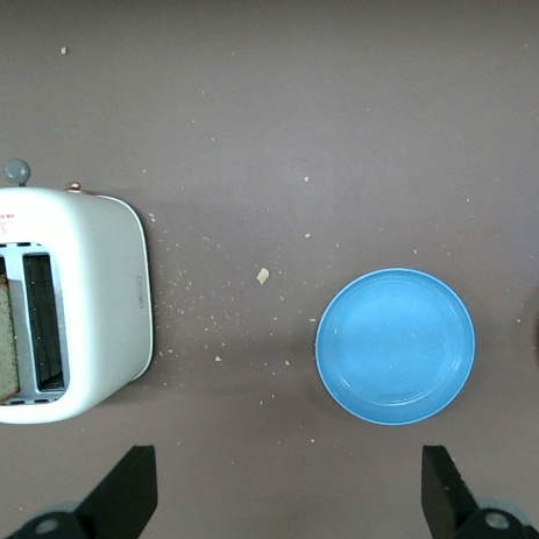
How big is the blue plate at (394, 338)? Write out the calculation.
Real span ≈ 19.8 cm
Edge pixels: (316, 346), (474, 346)
Span in the image = 474 − 316 = 158 px
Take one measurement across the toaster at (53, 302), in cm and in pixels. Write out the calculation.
Real span ≈ 21.2 cm
Edge pixels: (34, 188), (72, 415)
Span in the image = √((72 − 34)² + (415 − 188)²) = 230 px
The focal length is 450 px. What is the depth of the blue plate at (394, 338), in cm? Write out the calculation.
Distance = focal length × real span ÷ span in the image = 450 × 19.8 ÷ 158 = 56.4 cm
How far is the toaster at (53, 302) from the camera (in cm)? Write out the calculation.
Distance = focal length × real span ÷ span in the image = 450 × 21.2 ÷ 230 = 41.5 cm
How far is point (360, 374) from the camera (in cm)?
57.9
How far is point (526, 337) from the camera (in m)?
0.585
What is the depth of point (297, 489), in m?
0.600
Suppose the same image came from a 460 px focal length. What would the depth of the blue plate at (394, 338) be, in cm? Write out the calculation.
Distance = focal length × real span ÷ span in the image = 460 × 19.8 ÷ 158 = 57.6 cm
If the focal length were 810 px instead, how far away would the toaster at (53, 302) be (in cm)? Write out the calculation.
Distance = focal length × real span ÷ span in the image = 810 × 21.2 ÷ 230 = 74.7 cm
